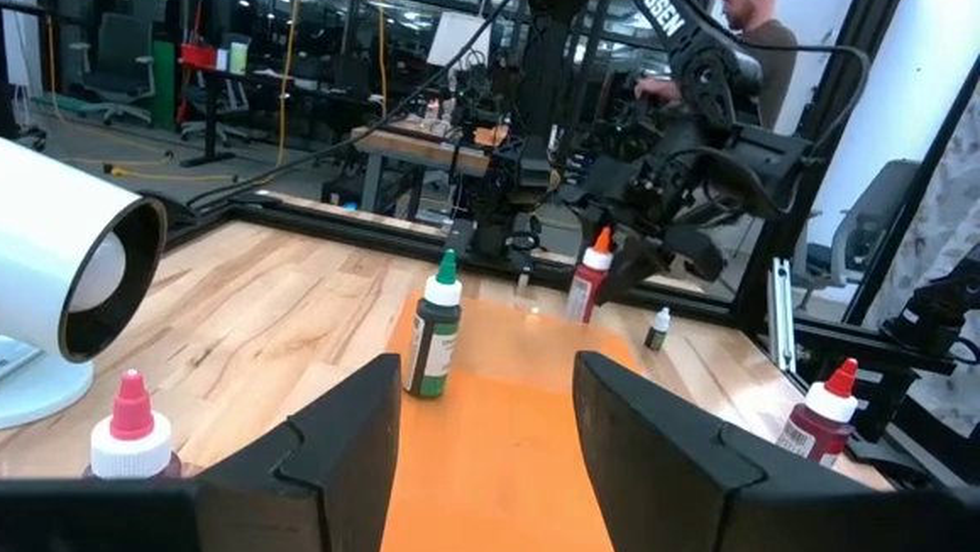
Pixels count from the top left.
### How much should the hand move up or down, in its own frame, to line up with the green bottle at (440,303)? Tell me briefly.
Go 10.0 cm down.

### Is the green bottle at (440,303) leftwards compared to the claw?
yes

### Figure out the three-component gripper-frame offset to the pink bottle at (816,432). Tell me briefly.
Move 24.2 cm right, 16.3 cm down and 21.5 cm forward.

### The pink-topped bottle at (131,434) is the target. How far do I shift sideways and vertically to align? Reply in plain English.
12.7 cm left and 6.7 cm down to line up with the pink-topped bottle at (131,434).

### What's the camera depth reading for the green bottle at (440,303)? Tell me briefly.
Depth: 41.7 cm.

